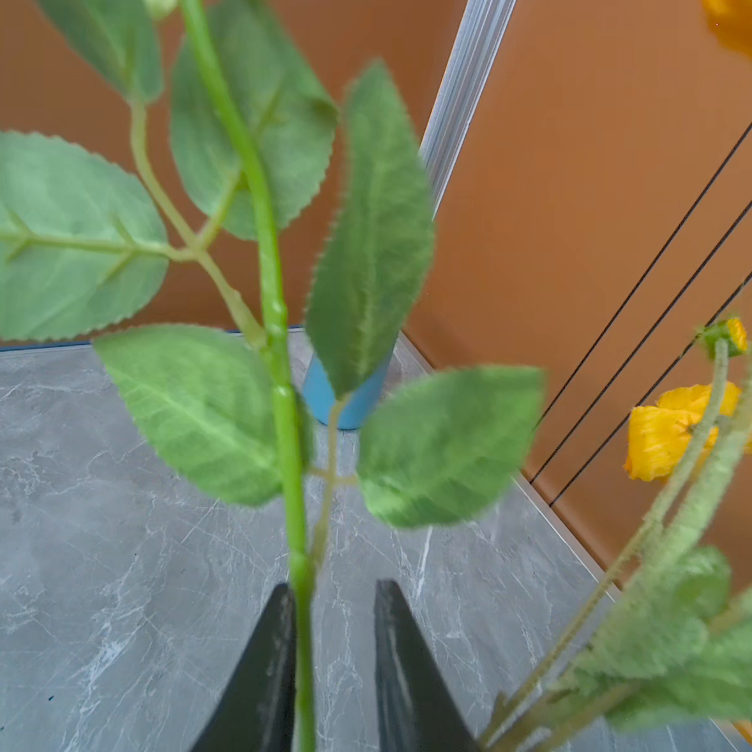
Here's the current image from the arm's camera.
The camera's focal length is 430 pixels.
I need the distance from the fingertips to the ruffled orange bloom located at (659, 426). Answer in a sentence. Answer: It's 0.226 meters.
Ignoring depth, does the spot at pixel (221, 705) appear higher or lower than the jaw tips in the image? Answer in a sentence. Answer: In the image, the spot at pixel (221, 705) appears lower than the jaw tips.
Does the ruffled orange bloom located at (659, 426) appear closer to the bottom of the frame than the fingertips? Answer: No.
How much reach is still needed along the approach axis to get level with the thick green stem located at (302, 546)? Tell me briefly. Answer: Approximately 0.018 meters.
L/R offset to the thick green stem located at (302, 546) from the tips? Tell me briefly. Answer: Should be 0.008 meters to the left.
